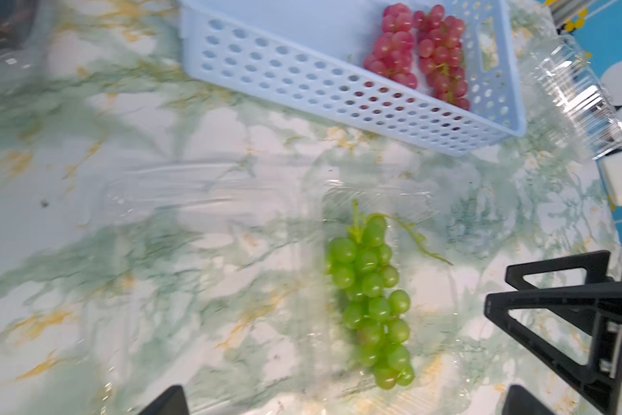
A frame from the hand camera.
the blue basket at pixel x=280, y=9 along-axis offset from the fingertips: 311 mm
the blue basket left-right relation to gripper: left
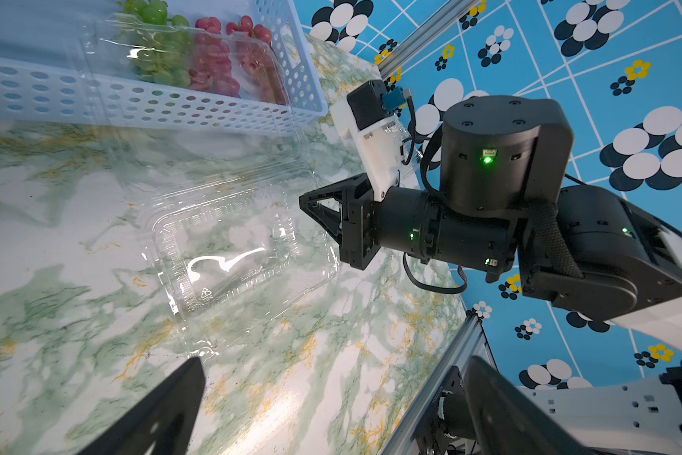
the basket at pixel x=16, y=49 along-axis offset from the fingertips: 214 mm
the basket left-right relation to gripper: left
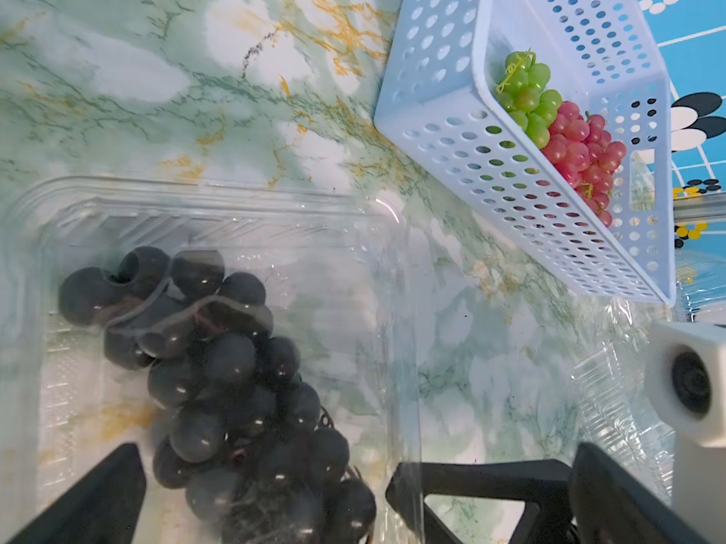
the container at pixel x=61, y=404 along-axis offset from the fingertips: 47 mm
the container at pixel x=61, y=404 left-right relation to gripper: left
